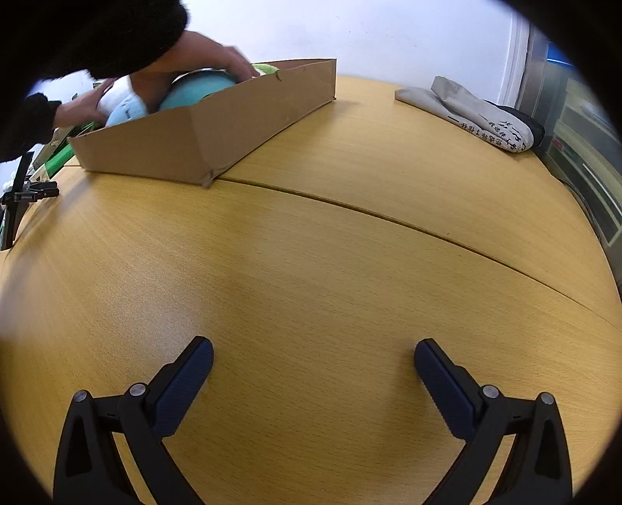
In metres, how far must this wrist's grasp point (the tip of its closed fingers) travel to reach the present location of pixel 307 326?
0.012

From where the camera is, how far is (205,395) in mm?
97

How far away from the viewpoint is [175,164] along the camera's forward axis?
185 millimetres

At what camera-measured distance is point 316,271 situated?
14.0 cm

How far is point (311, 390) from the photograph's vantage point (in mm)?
101

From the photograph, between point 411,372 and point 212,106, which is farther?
point 212,106

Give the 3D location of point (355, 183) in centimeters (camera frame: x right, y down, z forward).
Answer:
(3.7, -7.3, 19.4)

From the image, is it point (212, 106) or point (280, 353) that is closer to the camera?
point (280, 353)

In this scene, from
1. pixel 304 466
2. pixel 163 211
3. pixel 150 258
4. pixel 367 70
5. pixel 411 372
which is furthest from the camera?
pixel 367 70

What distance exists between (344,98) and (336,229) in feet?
1.327

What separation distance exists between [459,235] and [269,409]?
0.571ft

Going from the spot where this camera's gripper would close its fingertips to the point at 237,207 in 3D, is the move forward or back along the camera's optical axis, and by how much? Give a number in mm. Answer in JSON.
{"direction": "forward", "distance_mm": 48}

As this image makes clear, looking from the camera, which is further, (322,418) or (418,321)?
(418,321)

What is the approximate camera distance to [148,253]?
0.151 metres

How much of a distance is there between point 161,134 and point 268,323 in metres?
0.191

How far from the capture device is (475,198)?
7.59 inches

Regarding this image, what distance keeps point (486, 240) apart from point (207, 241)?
0.712 feet

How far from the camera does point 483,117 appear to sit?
314 millimetres

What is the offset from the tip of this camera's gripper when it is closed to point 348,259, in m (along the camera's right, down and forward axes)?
(0.021, -0.043, 0.017)

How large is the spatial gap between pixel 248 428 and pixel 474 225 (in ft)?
0.710

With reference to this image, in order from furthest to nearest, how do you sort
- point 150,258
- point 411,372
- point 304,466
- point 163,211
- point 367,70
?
point 367,70 > point 163,211 > point 150,258 > point 411,372 > point 304,466

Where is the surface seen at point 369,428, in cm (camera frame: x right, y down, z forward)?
(2.6, 7.2, 8.9)

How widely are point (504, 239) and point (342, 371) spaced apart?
0.596 ft

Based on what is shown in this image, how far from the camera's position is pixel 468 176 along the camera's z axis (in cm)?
21.9

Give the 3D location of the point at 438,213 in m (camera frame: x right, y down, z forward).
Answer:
(0.104, -0.046, 0.174)

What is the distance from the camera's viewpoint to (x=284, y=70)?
207mm

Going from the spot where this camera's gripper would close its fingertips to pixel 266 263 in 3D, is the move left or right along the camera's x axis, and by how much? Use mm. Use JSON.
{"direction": "left", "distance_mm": 29}
